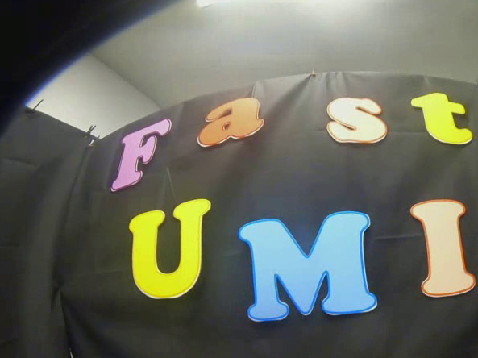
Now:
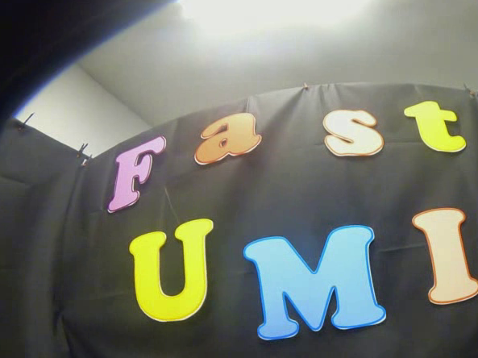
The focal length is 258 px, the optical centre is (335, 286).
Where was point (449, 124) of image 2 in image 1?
[456, 117]
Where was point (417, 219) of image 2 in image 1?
[415, 209]
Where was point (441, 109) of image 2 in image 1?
[449, 101]
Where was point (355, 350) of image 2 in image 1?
[344, 337]
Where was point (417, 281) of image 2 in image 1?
[411, 272]
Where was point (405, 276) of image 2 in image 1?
[398, 265]
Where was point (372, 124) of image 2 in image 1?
[376, 113]
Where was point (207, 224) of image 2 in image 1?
[205, 204]
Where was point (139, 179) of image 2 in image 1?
[143, 159]
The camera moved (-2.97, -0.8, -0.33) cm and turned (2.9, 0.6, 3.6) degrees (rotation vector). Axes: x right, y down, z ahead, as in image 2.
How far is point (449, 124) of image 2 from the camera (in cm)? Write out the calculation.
Match in image 1: (456, 117)
Lens distortion: too large to triangulate
Depth by eye ≈ 68.6 cm
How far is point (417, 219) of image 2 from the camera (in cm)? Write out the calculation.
Match in image 1: (415, 209)
Lens distortion: too large to triangulate
Depth by eye ≈ 66.5 cm
